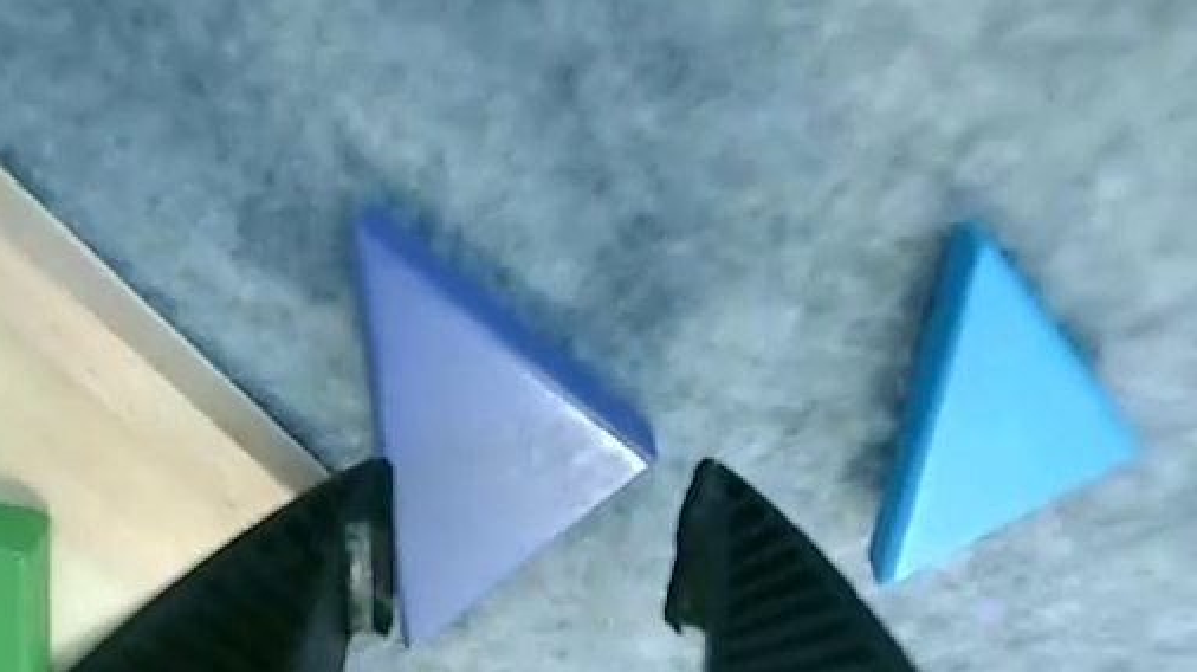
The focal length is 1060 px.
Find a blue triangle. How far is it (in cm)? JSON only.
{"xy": [505, 438], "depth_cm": 13.1}
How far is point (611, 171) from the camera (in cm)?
12.0
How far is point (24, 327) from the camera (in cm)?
12.7
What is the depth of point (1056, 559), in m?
0.145
